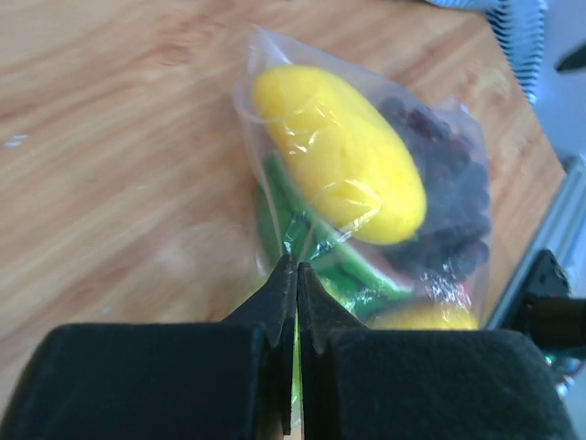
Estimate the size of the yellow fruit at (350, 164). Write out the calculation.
Physical size ≈ 11.9 cm
Edge pixels: (280, 66), (404, 239)
Size in the image = √((404 - 280)² + (239 - 66)²) = 213 px
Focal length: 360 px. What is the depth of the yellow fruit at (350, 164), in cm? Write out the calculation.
Distance = focal length · physical size / size in the image = 360 · 11.9 / 213 = 20.1 cm
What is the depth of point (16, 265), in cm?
18.3
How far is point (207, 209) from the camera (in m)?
0.239
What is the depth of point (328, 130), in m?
0.187
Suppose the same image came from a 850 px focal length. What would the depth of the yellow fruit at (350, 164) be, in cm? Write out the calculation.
Distance = focal length · physical size / size in the image = 850 · 11.9 / 213 = 47.5 cm
